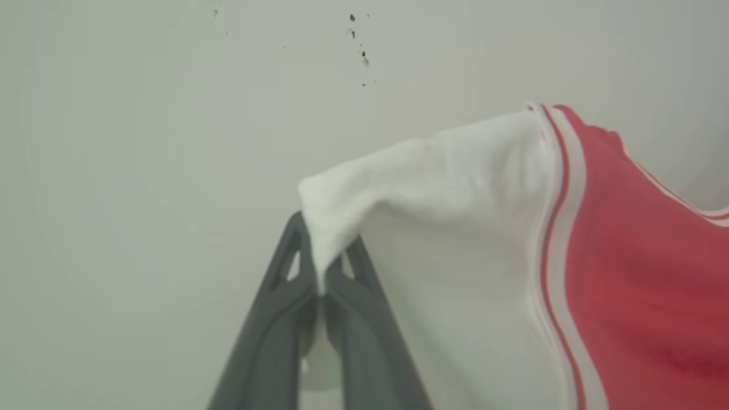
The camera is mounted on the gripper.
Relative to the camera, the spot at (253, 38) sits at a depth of 11.3 inches.
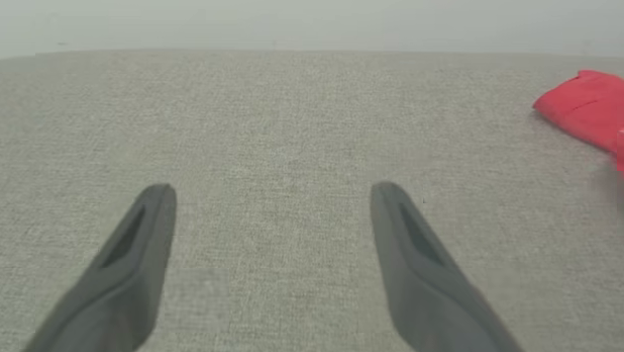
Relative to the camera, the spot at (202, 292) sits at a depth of 8.2 inches.
